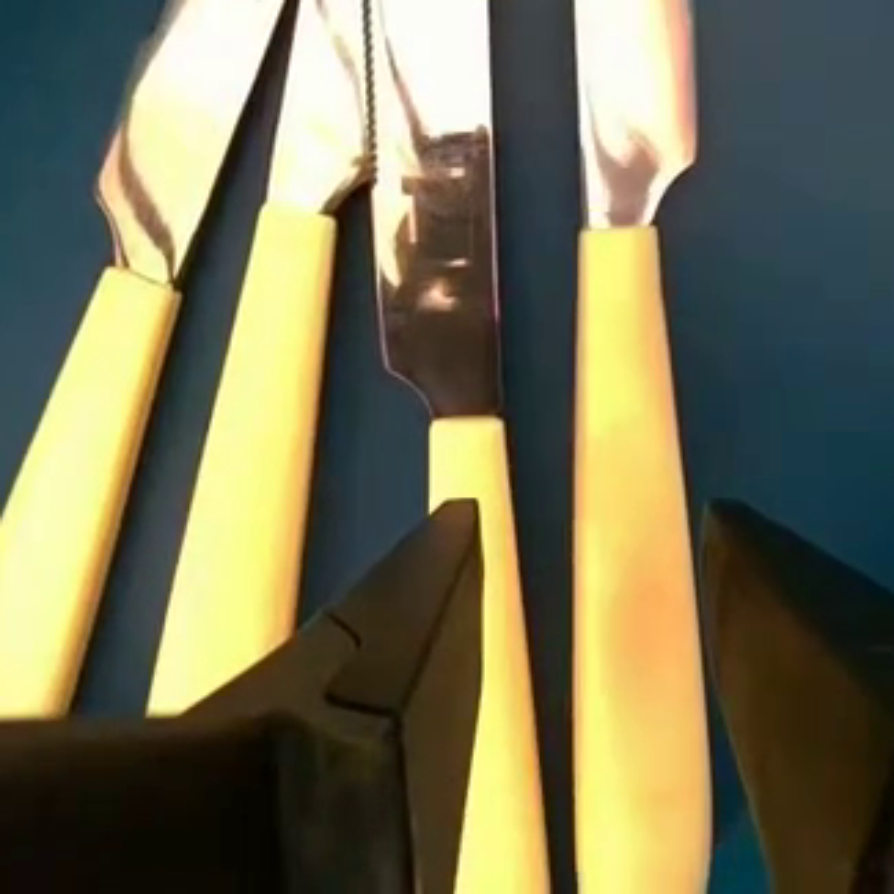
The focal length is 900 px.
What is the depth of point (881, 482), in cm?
12.7
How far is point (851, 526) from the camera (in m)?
0.129
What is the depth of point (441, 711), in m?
0.068
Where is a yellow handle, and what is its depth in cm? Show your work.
Location: (12, 661)
Edge pixels: (13, 489), (115, 529)
Span in pixels = sqrt((115 - 13)^2 + (529 - 489)^2) = 110 px
Real span ≈ 1.5 cm
Depth = focal length * real span / span in pixels = 900 * 1.5 / 110 = 12.3 cm
